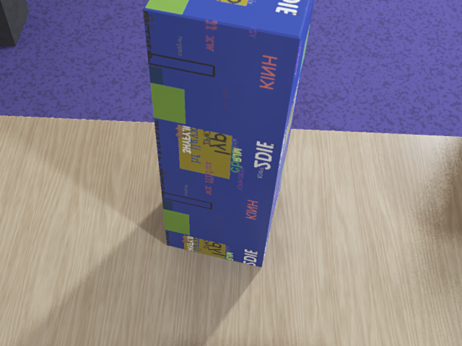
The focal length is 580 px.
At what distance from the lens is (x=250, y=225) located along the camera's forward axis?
1.182 feet

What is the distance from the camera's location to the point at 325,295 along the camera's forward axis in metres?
0.387

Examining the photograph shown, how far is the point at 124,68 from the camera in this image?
5.075 ft

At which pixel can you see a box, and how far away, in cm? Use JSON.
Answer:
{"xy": [224, 116], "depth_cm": 28.7}

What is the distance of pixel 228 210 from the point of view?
352 mm

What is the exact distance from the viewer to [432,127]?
1458 mm

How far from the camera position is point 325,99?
1.506 m

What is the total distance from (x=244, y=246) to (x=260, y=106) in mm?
132

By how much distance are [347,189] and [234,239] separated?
0.112m

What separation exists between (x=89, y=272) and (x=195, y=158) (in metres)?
0.130

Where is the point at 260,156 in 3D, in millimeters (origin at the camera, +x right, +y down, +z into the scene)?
(15, -9, 305)

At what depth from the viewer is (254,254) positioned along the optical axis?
38.7 centimetres

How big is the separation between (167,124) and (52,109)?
4.022 ft

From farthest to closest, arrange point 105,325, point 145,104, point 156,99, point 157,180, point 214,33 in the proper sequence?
point 145,104, point 157,180, point 105,325, point 156,99, point 214,33

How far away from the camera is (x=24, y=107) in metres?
1.448

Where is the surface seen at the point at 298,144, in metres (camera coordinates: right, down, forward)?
(0.055, -0.023, 0.467)

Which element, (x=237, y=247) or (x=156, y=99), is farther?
(x=237, y=247)

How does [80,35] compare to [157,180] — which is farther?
[80,35]
